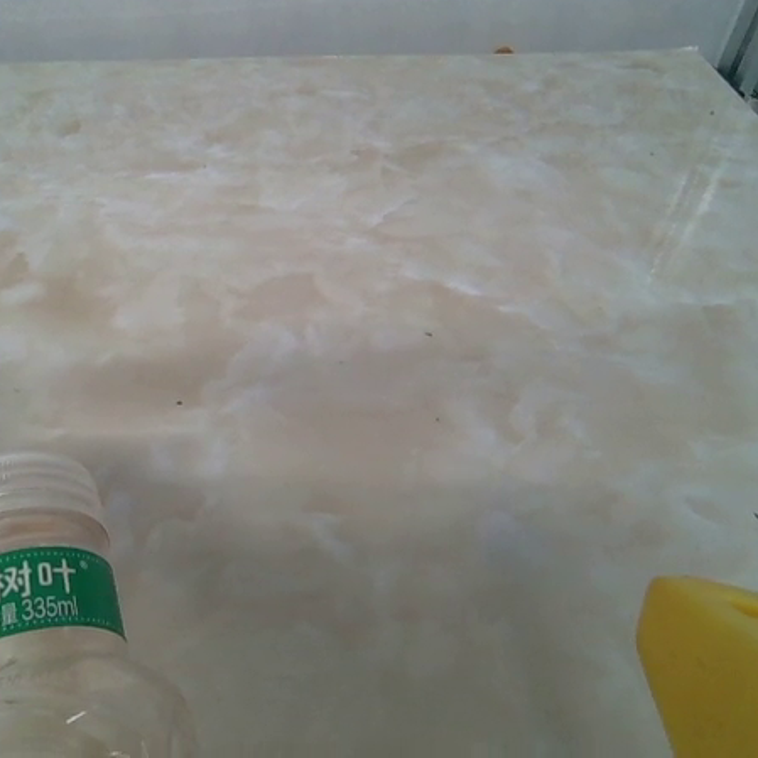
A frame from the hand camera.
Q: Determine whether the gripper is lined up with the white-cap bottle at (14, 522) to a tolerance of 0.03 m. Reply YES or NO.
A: NO
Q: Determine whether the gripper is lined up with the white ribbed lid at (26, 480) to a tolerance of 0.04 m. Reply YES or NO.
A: NO
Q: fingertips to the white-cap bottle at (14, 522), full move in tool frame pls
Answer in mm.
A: Using the gripper's own axes, the move from the fingertips to the white-cap bottle at (14, 522) is 67 mm to the left, 24 mm down and 48 mm forward.
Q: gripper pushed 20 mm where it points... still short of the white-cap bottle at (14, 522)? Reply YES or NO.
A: YES
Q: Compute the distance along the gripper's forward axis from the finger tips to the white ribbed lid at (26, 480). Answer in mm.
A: Counting only the direction the gripper points, the white ribbed lid at (26, 480) is ahead of the jaw tips by 59 mm.
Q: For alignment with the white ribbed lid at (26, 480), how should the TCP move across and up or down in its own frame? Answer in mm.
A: To line the gripper up with the white ribbed lid at (26, 480) in its own frame, it should move 67 mm to the left and 20 mm down.
